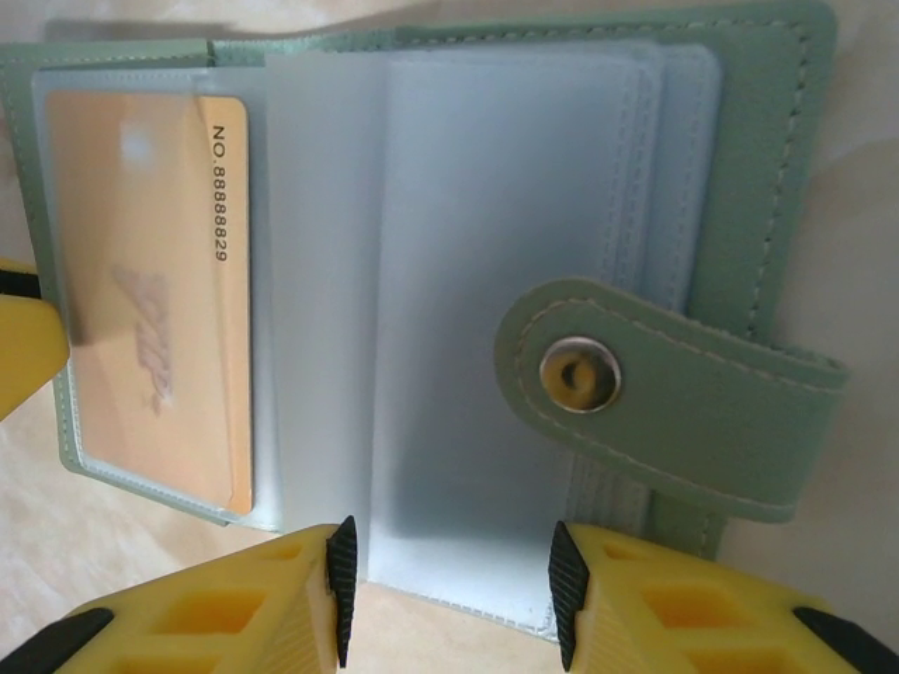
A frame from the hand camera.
Operator: Which horizontal and vertical shift centers the end effector on the snap strap at pixel 660,381?
Robot: right by 27 mm / up by 36 mm
Operator: Tell me how far into the scene the snap strap at pixel 660,381 sits, measured from the camera.
Robot: 73 mm
